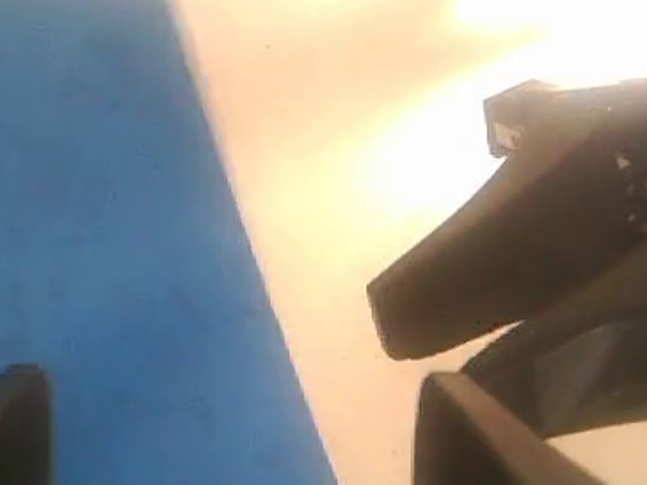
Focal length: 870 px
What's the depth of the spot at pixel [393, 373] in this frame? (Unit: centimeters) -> 28 cm, roughly.
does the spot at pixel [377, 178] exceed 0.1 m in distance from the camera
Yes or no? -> yes
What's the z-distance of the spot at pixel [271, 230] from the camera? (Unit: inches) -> The camera is 11 in from the spot at pixel [271, 230].
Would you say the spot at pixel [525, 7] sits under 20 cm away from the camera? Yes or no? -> no
